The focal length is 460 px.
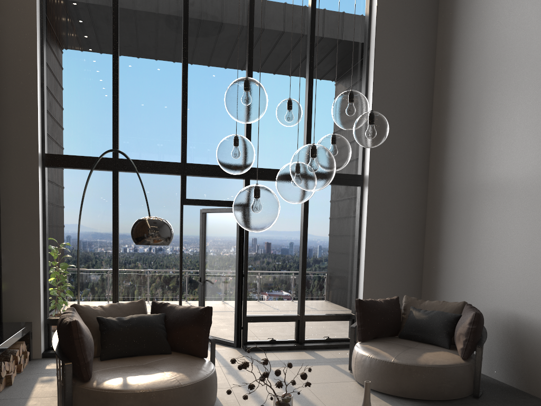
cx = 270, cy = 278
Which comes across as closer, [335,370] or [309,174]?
[309,174]

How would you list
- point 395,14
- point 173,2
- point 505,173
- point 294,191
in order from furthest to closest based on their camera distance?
point 395,14 > point 173,2 > point 505,173 > point 294,191

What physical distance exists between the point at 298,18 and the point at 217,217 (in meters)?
2.95

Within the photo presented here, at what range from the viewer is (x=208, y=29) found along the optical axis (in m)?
6.10

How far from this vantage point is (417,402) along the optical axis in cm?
458

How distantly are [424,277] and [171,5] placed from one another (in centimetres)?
508

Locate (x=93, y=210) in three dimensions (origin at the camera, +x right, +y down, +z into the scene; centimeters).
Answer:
(-228, -87, 596)

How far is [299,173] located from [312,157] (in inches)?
3.8

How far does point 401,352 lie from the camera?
192 inches

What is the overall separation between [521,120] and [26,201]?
5.74m

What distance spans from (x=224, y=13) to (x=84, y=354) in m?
4.86

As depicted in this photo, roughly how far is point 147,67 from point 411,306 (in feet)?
14.9

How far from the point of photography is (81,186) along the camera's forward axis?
5.90m

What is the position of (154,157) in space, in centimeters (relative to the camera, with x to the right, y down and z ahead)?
(-153, -159, 608)

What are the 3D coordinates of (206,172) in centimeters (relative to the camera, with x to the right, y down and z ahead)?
(-85, -141, 616)

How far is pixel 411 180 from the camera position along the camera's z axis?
6.72 metres

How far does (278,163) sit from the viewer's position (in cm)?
649

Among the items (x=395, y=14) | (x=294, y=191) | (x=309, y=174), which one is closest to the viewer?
(x=309, y=174)

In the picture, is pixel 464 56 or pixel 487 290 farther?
pixel 464 56

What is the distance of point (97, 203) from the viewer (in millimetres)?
5965

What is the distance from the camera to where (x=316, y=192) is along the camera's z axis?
667cm

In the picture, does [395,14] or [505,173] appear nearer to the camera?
[505,173]

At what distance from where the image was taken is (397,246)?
6.76 metres
